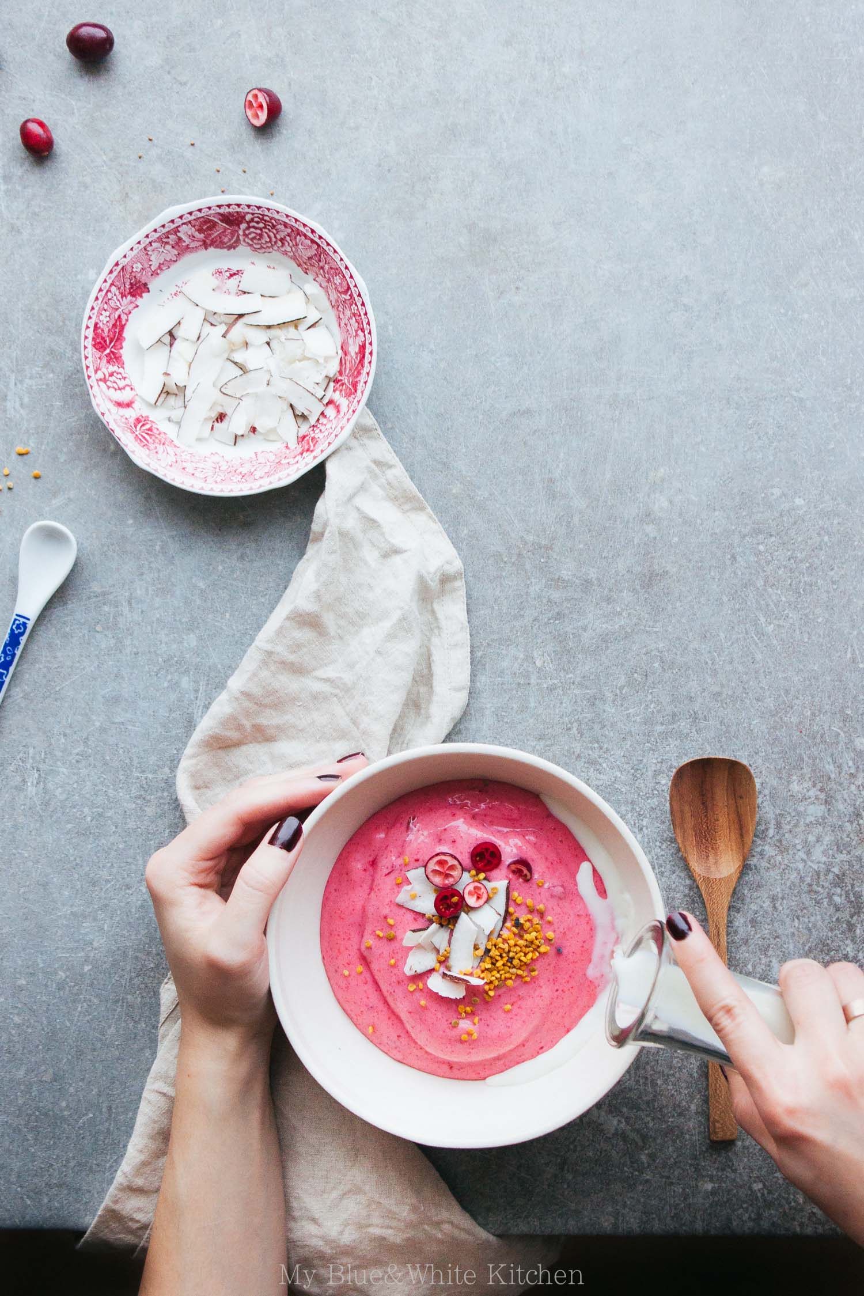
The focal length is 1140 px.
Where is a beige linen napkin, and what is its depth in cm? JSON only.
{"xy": [330, 709], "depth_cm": 50.7}
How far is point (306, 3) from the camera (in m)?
0.539
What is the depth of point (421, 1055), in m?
0.455
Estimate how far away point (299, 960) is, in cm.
44.8
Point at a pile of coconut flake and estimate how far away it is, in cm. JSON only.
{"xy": [237, 358], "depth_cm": 51.7}
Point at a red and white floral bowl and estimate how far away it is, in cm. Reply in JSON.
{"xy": [224, 237], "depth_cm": 52.3}
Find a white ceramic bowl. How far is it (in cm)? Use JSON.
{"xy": [396, 1081], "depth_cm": 45.5}
